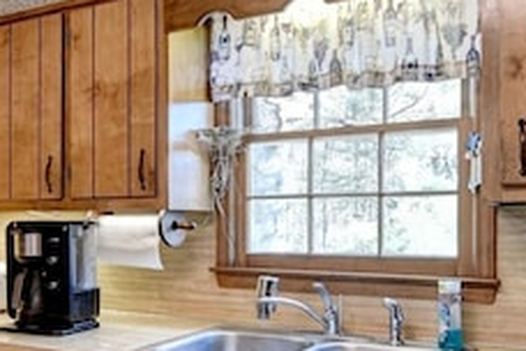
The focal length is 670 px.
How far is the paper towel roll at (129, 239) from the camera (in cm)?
243.0
